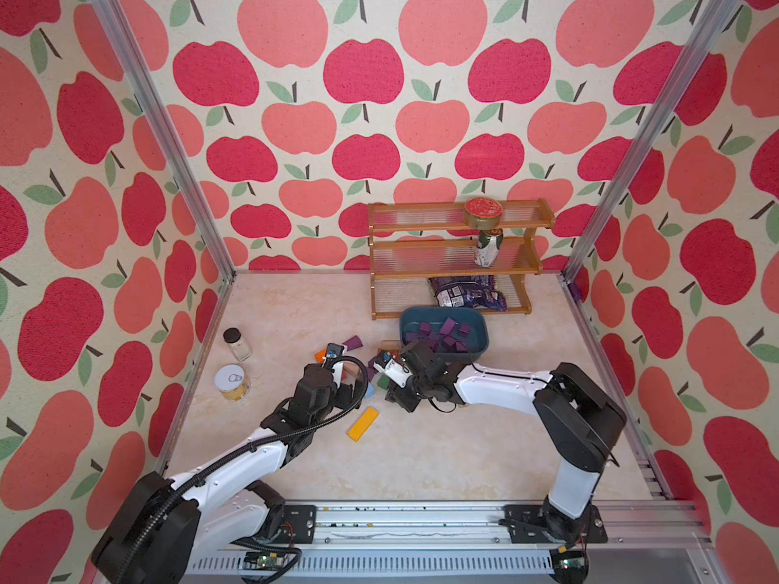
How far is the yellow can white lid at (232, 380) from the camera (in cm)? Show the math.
Real size ≈ 10.0 cm
Edges: (218, 367), (245, 394)
Apparent size = sqrt((245 - 218)^2 + (394 - 367)^2) = 38 px
Focal length ≈ 360 px
Depth = focal length * real size / apparent size = 360 * 10.0 / 38 = 94.7 cm
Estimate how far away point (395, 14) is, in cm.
75.1
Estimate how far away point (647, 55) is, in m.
0.783
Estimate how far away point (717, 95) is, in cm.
72.1
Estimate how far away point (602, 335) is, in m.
1.095
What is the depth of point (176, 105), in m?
0.854
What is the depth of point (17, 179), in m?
0.534
